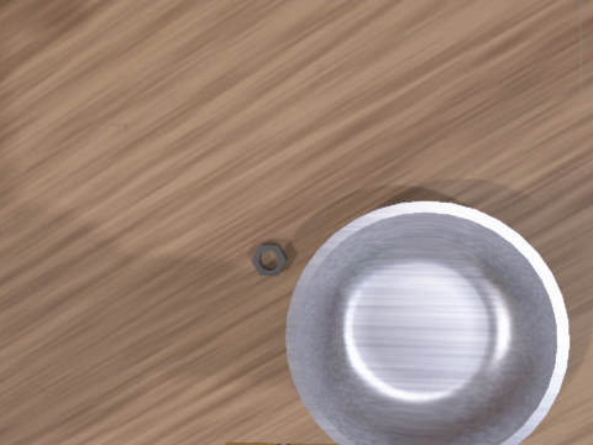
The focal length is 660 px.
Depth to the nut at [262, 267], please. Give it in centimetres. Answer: It's roughly 20.5cm from the lens.
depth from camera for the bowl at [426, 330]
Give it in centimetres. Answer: Roughly 20.2cm.
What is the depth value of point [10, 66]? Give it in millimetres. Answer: The camera is 213mm from point [10, 66].
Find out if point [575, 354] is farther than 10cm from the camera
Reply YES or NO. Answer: YES
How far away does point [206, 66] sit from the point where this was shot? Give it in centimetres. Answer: Its depth is about 20.6cm.
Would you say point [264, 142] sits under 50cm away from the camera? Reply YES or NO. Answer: YES
